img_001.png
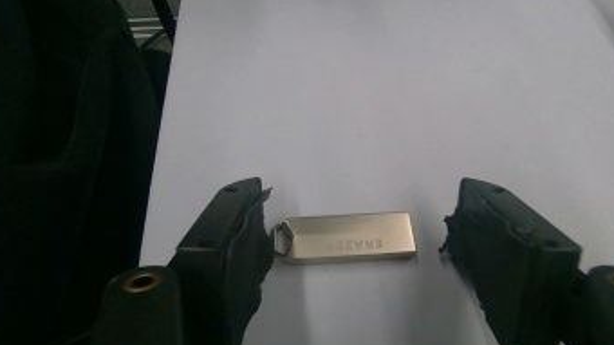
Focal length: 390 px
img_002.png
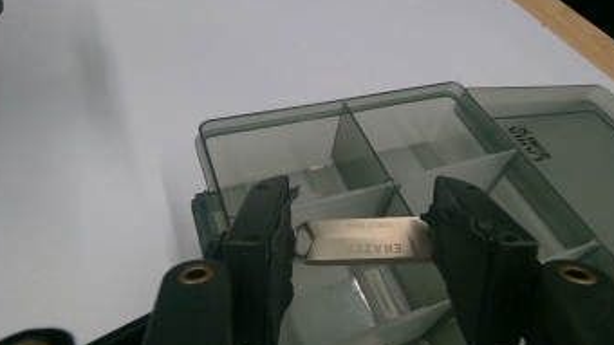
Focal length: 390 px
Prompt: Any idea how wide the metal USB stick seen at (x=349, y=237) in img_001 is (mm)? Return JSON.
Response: {"answer_mm": 12}

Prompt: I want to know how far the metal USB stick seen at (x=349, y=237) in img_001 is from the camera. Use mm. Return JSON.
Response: {"answer_mm": 108}

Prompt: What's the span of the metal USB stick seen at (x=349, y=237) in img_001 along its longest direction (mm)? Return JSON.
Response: {"answer_mm": 37}

